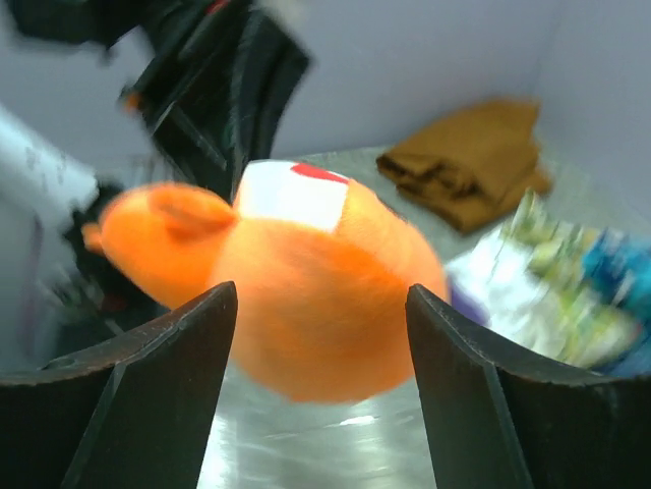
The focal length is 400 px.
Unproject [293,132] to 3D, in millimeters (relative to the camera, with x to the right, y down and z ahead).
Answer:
(-77, -211, 769)

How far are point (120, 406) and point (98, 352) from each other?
0.057 ft

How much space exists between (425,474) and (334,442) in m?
0.096

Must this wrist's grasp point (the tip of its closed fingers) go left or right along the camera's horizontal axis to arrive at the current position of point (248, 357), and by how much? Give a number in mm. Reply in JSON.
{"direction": "left", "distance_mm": 32}

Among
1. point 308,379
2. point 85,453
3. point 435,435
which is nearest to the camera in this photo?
point 85,453

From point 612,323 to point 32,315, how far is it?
26.95 inches

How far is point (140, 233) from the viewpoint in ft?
0.642

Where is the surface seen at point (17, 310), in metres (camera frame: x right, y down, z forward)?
(-0.413, 0.088, 0.516)

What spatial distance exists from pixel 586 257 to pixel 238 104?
0.419 metres

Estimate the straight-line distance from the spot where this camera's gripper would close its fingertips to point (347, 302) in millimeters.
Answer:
14

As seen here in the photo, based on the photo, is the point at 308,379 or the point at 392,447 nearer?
the point at 308,379

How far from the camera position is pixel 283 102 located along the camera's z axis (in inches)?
9.35

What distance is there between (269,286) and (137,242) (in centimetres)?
8.1

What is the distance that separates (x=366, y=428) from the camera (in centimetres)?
42.4

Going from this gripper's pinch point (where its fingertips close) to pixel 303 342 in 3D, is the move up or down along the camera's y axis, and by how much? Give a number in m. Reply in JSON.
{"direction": "down", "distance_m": 0.023}

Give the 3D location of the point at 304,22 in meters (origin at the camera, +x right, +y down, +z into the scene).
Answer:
(-0.046, -0.350, 0.634)

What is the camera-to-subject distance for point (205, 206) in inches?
7.08

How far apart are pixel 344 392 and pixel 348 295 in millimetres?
51

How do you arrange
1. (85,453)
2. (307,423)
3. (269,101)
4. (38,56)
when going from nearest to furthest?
1. (85,453)
2. (269,101)
3. (307,423)
4. (38,56)

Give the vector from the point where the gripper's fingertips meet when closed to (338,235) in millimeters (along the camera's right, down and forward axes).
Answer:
(7, -21, 4)

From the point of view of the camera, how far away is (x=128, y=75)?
2.134 feet

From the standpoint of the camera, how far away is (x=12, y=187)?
16.32 inches

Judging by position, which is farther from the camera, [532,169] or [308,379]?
[532,169]

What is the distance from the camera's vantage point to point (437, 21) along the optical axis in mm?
675

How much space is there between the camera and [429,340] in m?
0.111

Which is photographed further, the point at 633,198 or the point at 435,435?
the point at 633,198

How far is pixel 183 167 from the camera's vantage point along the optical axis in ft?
0.751
